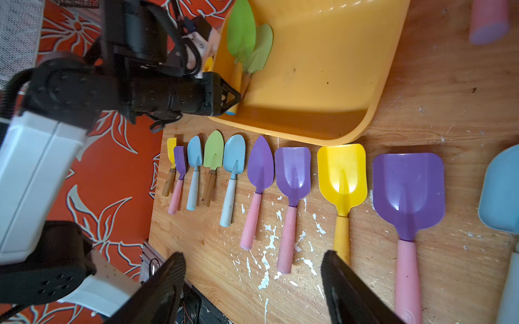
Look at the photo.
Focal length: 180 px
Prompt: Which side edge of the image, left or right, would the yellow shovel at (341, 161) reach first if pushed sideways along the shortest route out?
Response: right

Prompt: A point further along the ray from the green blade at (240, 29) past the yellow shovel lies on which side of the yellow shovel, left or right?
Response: right

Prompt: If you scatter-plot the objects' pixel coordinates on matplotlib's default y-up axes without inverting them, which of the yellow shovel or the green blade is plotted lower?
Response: the green blade

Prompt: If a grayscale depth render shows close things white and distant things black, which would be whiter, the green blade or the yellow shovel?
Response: the yellow shovel

